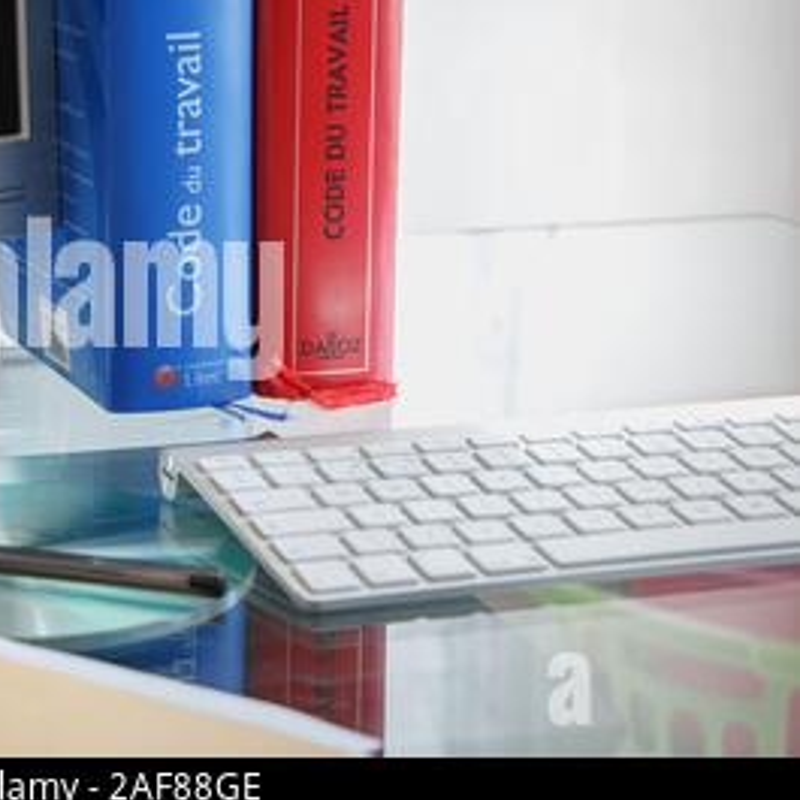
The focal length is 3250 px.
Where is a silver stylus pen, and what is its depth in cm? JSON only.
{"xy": [28, 563], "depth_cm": 94.6}
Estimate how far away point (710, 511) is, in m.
0.98
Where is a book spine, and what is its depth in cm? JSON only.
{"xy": [330, 137], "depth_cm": 112.1}
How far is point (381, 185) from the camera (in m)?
1.13
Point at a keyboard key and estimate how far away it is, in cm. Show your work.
Position in the image: (300, 523)
Endpoints: (255, 523), (345, 520)
Span in the image = √((345 − 255)² + (523 − 520)²) = 90 px
Real span ≈ 2.7 cm
Depth = focal length × real span / span in the image = 3250 × 2.7 / 90 = 97.5 cm
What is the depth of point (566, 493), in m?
0.99
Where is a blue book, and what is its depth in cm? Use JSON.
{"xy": [146, 152], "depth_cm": 109.6}
